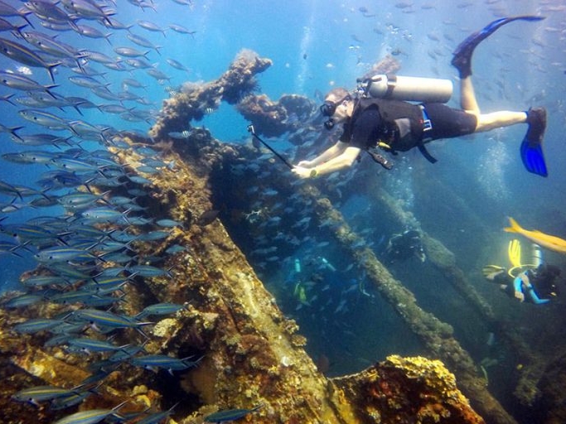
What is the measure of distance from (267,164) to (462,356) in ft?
27.3

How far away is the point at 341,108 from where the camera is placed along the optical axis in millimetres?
5039

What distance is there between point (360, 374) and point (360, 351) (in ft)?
32.7

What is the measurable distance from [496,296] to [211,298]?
52.6ft

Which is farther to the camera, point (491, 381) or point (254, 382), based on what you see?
point (491, 381)

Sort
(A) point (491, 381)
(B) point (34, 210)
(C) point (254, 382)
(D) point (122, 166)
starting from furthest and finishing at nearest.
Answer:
(B) point (34, 210) → (A) point (491, 381) → (D) point (122, 166) → (C) point (254, 382)

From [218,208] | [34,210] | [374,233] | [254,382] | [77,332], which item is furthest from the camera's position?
[34,210]

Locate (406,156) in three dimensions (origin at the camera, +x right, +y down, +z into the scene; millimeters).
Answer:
(7654, -3490, 17810)

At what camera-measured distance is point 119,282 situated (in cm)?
419

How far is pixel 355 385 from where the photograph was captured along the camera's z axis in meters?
3.31

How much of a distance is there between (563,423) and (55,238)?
1042 cm

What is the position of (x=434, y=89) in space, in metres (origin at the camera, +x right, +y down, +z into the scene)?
(2.49, -2.02, 4.73)

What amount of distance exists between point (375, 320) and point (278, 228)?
714cm

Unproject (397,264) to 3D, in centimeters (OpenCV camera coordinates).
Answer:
(666, 306, 1673)

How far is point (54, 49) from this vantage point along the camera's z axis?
678 cm

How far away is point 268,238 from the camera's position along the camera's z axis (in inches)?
380

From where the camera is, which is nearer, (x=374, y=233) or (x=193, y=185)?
(x=193, y=185)

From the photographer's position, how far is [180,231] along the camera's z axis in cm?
537

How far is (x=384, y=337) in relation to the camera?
1266cm

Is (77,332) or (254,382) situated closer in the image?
(254,382)

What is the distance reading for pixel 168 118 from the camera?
9.20 metres

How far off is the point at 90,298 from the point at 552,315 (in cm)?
1712

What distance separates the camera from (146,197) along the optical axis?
20.6 ft
